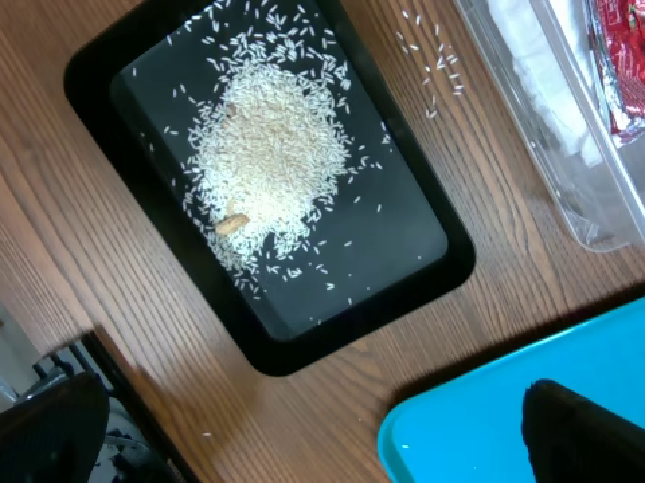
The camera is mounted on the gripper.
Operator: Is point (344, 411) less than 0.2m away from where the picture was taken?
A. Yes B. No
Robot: B.
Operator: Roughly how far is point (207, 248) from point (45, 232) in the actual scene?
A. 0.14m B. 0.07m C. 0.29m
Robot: A.
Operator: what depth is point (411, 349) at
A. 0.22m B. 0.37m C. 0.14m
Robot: B.
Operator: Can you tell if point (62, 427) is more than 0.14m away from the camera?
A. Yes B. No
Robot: B.
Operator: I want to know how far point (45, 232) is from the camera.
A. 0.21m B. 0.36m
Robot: B.
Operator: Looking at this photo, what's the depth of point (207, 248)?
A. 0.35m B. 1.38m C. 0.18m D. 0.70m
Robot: A.
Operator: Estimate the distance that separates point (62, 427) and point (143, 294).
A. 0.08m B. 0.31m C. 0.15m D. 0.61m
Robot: B.
